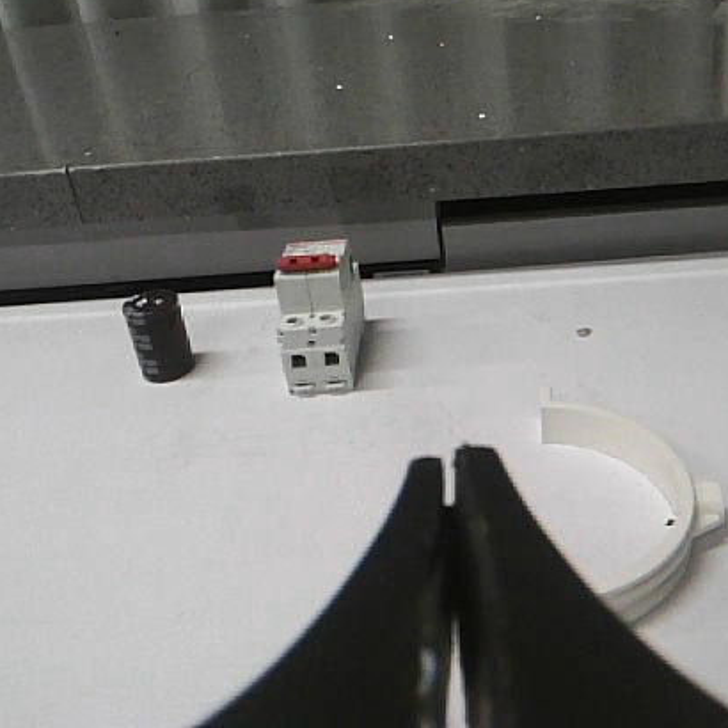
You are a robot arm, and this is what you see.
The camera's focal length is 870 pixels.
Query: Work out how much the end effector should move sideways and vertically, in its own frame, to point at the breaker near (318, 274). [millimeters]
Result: 72 to the left, 88 down
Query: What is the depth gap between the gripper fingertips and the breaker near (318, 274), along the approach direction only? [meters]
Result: 0.335
